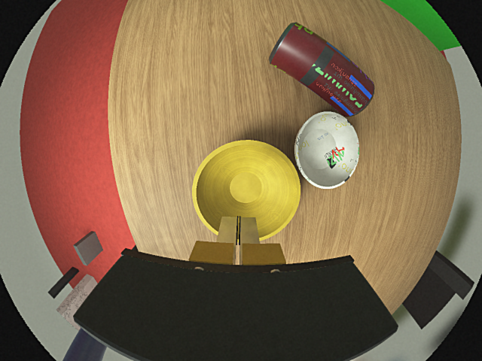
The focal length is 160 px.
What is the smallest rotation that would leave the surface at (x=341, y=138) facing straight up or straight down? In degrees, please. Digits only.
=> 50
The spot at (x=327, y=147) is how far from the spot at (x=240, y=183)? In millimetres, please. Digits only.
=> 129
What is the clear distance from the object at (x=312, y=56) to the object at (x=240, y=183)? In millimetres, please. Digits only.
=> 86
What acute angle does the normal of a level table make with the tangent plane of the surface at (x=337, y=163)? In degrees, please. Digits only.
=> 44
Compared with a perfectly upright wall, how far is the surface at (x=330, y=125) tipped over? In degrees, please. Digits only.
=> 41
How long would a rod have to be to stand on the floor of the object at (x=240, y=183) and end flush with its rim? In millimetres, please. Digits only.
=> 34
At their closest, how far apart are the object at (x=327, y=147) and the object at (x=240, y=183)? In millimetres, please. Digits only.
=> 5
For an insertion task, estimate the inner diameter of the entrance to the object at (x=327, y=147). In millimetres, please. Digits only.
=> 88
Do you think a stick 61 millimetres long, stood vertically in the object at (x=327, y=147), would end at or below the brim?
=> no
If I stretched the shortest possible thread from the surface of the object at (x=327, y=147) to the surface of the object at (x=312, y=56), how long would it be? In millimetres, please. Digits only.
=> 5
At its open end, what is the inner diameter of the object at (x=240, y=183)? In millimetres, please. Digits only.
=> 114
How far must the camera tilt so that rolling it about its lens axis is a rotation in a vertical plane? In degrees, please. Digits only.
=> 76
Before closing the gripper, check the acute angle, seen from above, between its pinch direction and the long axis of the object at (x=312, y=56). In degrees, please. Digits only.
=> 28
